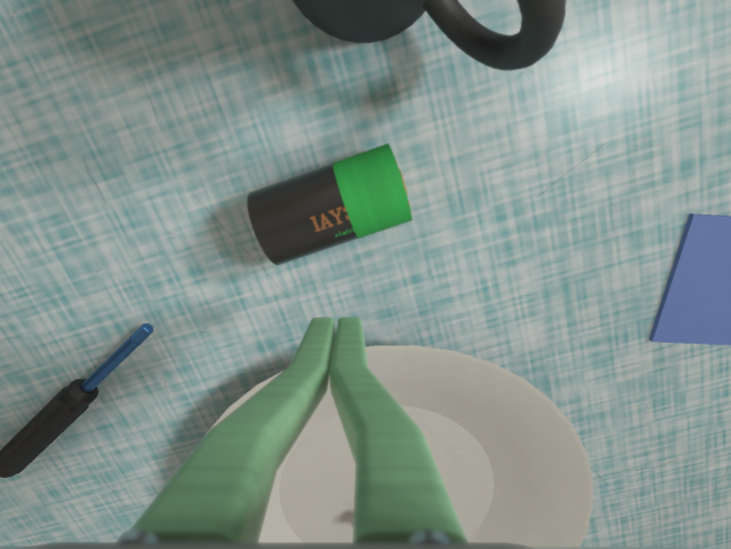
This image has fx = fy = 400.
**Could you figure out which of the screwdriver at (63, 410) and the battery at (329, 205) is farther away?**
screwdriver

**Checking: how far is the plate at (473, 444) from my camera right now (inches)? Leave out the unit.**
9

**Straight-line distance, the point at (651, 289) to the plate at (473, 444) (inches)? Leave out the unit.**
5

